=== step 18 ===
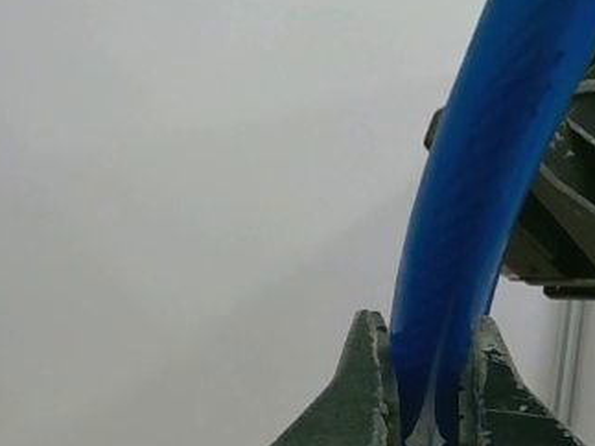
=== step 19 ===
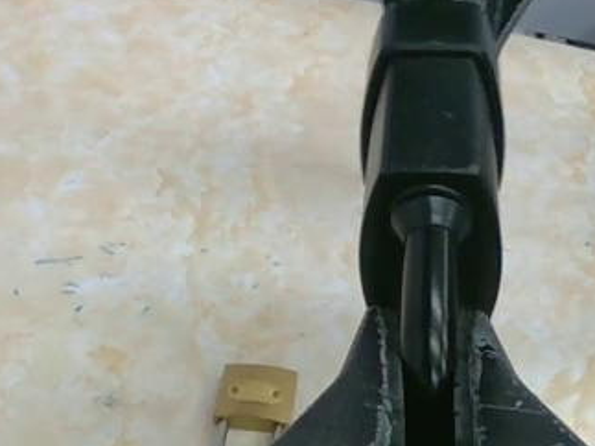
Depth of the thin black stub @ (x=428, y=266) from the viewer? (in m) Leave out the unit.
0.126
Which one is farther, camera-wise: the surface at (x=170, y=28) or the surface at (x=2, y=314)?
surface at (x=170, y=28)
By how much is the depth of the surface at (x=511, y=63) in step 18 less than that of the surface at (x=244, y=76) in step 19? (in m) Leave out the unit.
0.535
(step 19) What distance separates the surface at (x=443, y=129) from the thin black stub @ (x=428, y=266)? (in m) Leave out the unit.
0.028
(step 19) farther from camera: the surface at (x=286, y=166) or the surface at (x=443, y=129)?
surface at (x=286, y=166)
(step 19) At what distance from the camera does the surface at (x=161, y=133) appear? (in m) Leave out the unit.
0.562
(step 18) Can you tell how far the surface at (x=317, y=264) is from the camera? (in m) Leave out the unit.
0.907
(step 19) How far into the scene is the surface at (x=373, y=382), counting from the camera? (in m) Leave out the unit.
0.109
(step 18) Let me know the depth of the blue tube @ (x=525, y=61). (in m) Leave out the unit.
0.082
